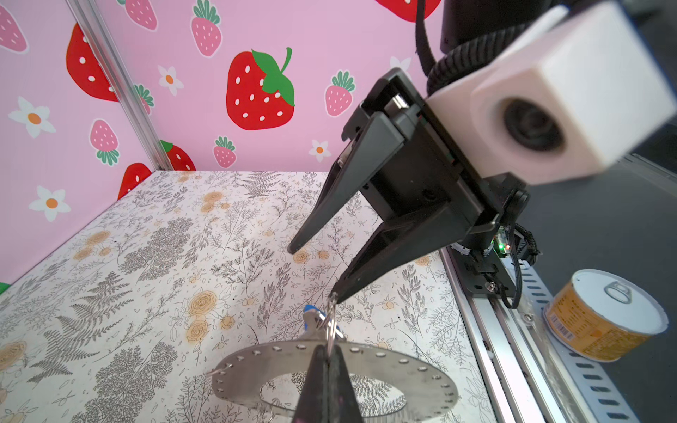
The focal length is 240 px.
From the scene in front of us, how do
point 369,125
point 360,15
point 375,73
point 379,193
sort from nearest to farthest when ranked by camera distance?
point 369,125 → point 379,193 → point 360,15 → point 375,73

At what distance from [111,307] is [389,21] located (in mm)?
675

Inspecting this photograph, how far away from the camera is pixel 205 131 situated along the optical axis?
65.0 cm

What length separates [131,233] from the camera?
0.47m

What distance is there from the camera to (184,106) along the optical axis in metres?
0.62

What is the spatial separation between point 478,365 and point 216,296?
0.36 m

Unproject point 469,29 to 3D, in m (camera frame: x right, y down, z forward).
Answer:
(0.081, -0.103, 0.135)

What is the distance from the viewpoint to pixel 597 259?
37.6 cm

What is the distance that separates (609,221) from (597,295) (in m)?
0.29

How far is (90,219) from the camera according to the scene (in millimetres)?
532

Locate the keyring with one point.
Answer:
[320, 319]

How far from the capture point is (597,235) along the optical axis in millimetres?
412

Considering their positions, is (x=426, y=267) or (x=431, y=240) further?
(x=426, y=267)

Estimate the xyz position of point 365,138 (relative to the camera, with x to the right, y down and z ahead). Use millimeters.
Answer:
(18, -39, 120)

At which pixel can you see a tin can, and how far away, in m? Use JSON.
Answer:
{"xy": [604, 315], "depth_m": 0.244}

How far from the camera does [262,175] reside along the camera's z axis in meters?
0.62

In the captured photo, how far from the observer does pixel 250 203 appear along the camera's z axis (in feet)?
1.75

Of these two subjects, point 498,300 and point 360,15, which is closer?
point 498,300

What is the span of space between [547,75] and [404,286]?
0.33 m
